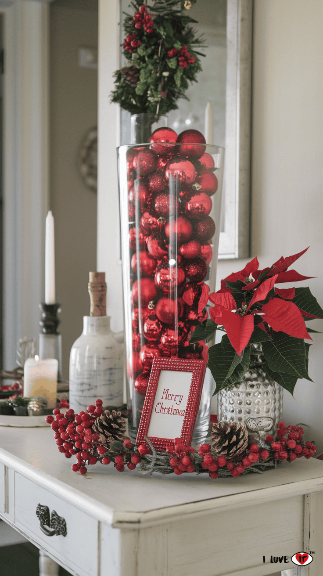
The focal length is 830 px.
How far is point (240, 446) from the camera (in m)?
1.402
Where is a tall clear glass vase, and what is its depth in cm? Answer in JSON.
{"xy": [168, 258], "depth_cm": 159.6}
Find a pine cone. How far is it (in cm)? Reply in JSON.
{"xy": [109, 426], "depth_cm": 150.1}
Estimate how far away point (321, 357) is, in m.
1.658
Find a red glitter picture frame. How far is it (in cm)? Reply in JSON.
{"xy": [188, 405], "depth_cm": 148.5}
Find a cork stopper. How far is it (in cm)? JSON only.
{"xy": [97, 293], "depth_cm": 183.9}
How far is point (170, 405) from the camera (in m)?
1.505
